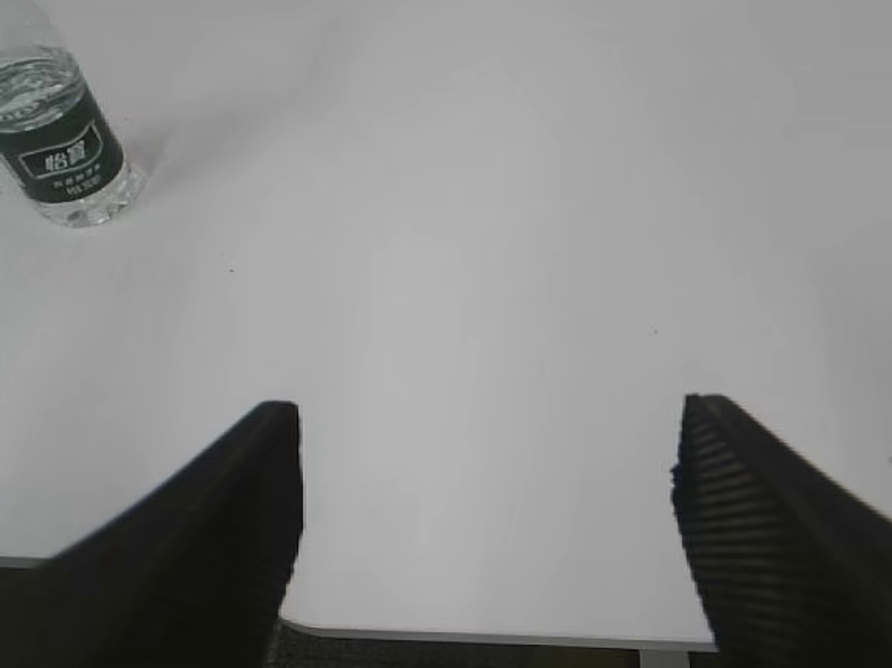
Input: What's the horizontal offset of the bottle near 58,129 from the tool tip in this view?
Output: 208 millimeters left to line up with the bottle near 58,129.
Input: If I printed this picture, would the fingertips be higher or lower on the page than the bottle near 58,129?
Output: The fingertips are lower in the picture.
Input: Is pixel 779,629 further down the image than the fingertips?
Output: Yes.
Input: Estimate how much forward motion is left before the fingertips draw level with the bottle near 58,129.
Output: Around 284 millimeters forward.
